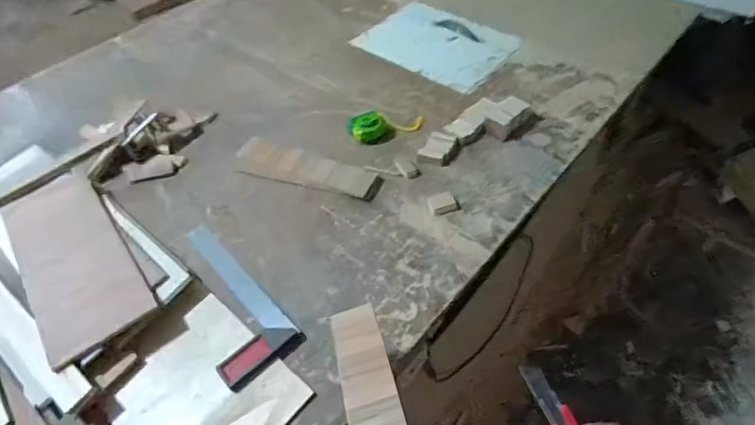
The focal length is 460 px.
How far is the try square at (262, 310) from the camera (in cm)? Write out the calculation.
Opposite edges: (189, 231), (290, 352)
Physical span ≈ 25.6 cm
Apparent span = √((290 - 189)² + (352 - 231)²) = 158 px
Distance from the camera = focal length · physical span / apparent span = 460 · 25.6 / 158 = 74.5 cm
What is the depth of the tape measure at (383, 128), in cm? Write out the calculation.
Opposite edges: (353, 138), (422, 117)
Physical span ≈ 15.4 cm
Apparent span = √((422 - 353)² + (138 - 117)²) = 72 px
Distance from the camera = focal length · physical span / apparent span = 460 · 15.4 / 72 = 98.4 cm
